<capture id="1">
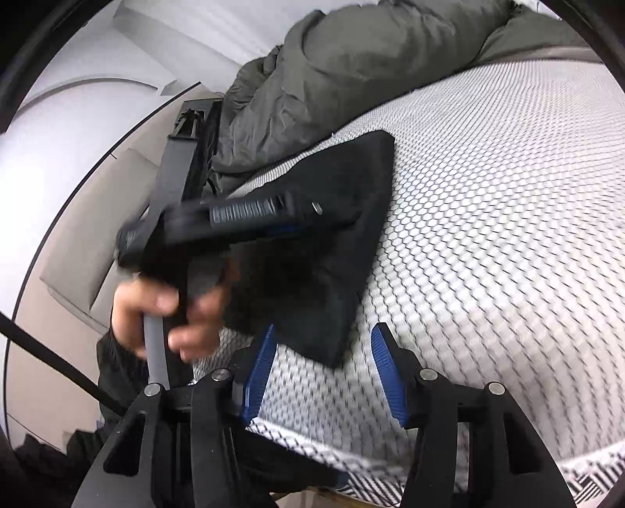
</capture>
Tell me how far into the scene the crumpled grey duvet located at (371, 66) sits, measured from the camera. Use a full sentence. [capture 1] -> The camera's distance to the crumpled grey duvet located at (371, 66) comes out to 35.9 centimeters.
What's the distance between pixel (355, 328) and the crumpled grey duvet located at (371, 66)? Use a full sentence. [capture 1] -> Measured in 3D, the distance from pixel (355, 328) to the crumpled grey duvet located at (371, 66) is 49.9 centimeters.
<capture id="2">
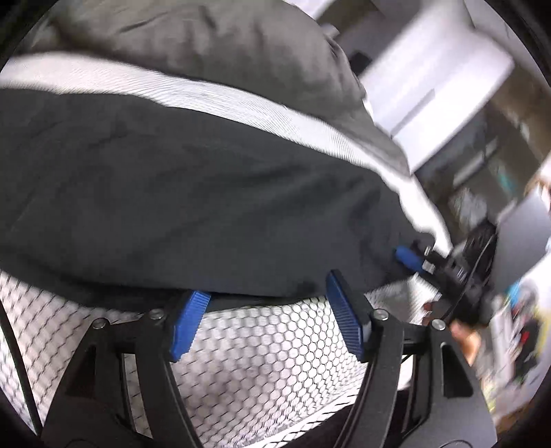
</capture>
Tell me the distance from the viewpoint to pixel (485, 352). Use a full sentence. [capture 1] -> Pixel (485, 352) is at a depth of 10.3 centimeters.
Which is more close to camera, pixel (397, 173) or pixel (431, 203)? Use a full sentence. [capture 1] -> In the comparison between pixel (397, 173) and pixel (431, 203), the closer to the camera is pixel (431, 203).
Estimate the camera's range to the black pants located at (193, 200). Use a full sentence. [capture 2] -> Relative to the camera, the black pants located at (193, 200) sit at a depth of 19.0 centimeters.
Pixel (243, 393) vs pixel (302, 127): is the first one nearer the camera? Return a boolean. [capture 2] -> True
